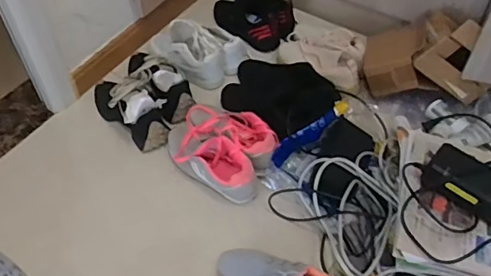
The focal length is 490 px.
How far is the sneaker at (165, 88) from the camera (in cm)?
119.9
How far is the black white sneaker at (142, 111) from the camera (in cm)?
115.5
